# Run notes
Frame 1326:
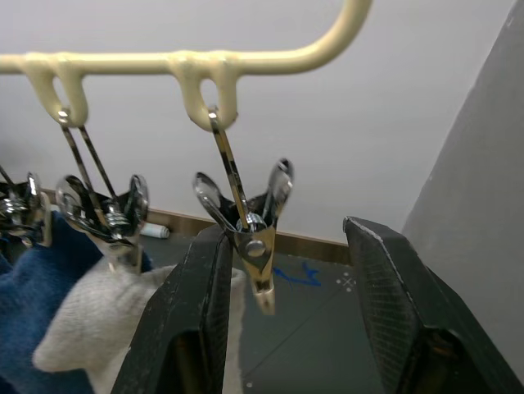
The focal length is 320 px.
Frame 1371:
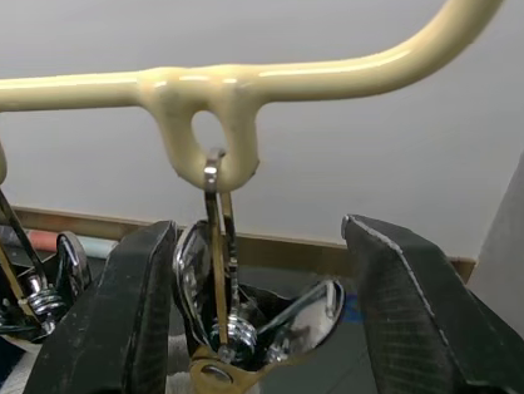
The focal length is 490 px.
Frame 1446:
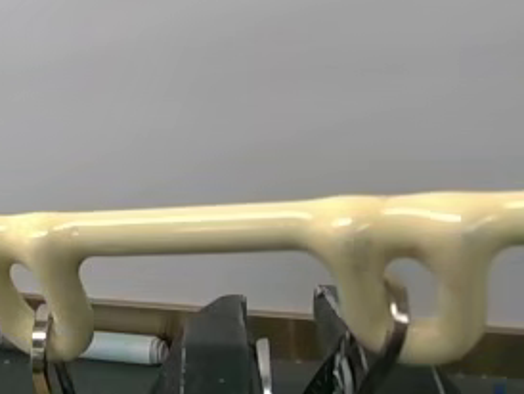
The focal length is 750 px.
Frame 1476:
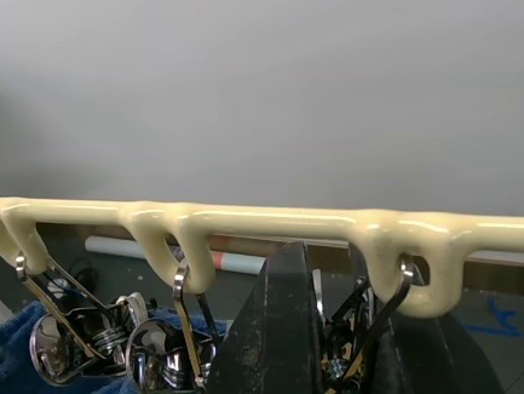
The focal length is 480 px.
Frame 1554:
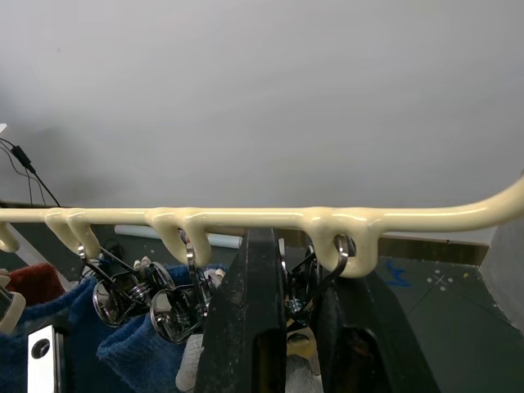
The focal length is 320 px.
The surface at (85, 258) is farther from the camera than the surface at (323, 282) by 0.03 metres.
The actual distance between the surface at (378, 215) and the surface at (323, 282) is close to 0.02 metres.
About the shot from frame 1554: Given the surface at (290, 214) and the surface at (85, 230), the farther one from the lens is the surface at (85, 230).
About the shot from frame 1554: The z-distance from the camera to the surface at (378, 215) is 0.07 metres.
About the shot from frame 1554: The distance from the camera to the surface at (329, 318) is 0.07 metres.
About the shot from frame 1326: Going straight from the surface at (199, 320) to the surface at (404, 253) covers 0.05 metres.
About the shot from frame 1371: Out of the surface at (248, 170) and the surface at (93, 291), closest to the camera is the surface at (93, 291).
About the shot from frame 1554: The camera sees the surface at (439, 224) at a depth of 0.06 metres.
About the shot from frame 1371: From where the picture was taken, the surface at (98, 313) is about 0.07 metres away.
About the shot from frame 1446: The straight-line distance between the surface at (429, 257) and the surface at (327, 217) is 0.01 metres.
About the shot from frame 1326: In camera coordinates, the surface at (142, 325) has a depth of 0.06 metres.
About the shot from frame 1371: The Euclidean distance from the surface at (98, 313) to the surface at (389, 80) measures 0.06 metres.
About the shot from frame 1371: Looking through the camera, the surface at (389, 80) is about 0.08 metres away.
